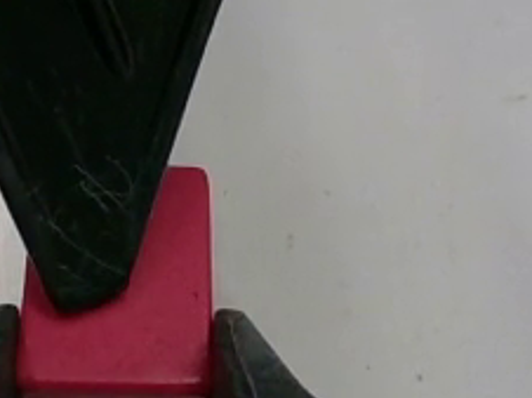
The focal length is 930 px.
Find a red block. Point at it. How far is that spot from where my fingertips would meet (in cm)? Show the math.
Where the fingertips would meet: pixel (113, 331), depth: about 14.9 cm
Red block: pixel (116, 377), depth: about 13.6 cm
Ahead = object depth - fingertip depth = 13.6 - 14.9 = -1.3 cm
Right of the fingertips: about 0.1 cm
Down from the fingertips: about 0.5 cm
Distance = sqrt(ahead^2 + right^2 + down^2) = sqrt((-1.3)^2 + 0.1^2 + 0.5^2) = 1.4 cm
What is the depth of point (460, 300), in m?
0.40
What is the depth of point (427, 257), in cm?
40.5
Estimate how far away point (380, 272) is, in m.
0.40
